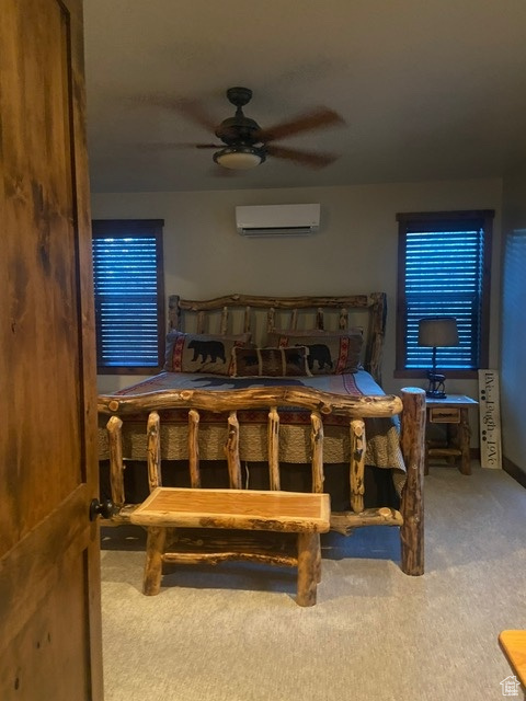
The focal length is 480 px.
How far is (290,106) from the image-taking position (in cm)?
272

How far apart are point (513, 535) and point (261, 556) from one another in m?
1.63

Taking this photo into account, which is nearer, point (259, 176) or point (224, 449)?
point (224, 449)

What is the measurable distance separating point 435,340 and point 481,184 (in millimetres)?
1516

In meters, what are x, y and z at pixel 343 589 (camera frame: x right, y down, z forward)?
(0.39, 1.17, 2.35)

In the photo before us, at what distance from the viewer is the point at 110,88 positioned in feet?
8.14

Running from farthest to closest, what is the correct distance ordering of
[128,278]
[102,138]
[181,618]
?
1. [128,278]
2. [102,138]
3. [181,618]

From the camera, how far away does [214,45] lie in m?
2.09

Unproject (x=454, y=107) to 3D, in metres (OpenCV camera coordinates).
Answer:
(1.09, -1.39, 2.75)

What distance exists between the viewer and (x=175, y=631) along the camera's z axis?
6.74 feet

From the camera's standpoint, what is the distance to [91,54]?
2.17m

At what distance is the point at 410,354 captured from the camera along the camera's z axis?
4.52 m

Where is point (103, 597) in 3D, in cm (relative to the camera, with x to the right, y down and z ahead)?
(-76, 118, 230)

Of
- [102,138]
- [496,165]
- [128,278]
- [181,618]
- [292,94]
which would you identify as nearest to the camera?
[181,618]

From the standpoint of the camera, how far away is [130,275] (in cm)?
475

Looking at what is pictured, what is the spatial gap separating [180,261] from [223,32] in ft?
9.21

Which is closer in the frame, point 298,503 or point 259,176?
point 298,503

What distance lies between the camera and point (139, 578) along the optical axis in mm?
2469

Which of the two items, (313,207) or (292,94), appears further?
(313,207)

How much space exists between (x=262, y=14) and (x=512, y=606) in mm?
2756

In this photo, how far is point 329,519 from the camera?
2086mm

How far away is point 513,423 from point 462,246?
1617 mm

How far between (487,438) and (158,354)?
315cm
